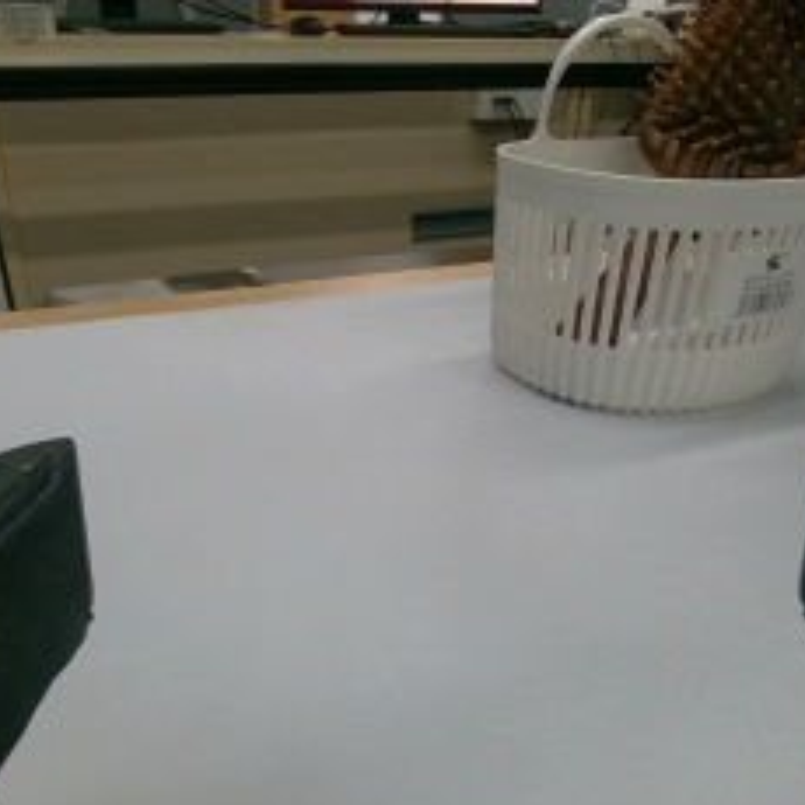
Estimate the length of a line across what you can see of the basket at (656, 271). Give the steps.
Actual size ≈ 9.6 cm
Opposite edges: (650, 411), (676, 181)
Apparent size = √((676 - 650)² + (411 - 181)²) = 231 px
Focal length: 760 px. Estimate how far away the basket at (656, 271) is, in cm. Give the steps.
Depth = focal length · actual size / apparent size = 760 · 9.6 / 231 = 31.6 cm
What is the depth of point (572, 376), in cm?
33.5
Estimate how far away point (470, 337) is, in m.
0.417
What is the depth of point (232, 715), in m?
0.189
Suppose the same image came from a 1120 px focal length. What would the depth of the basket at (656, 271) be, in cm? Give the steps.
Depth = focal length · actual size / apparent size = 1120 · 9.6 / 231 = 46.5 cm
